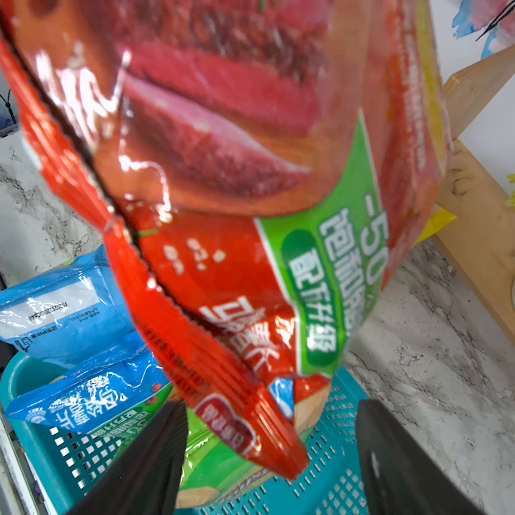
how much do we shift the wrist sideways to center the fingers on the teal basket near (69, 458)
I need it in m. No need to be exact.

About 0.18 m to the left, I think.

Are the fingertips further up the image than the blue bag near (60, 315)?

No.

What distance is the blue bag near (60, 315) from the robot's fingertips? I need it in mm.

I estimate 187 mm.

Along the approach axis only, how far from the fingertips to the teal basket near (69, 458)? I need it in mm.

Still 96 mm.

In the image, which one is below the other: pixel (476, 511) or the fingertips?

Pixel (476, 511) appears below the fingertips in the image.

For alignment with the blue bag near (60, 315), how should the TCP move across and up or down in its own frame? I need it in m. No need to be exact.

Move the gripper 0.15 m to the left and 0.04 m down.

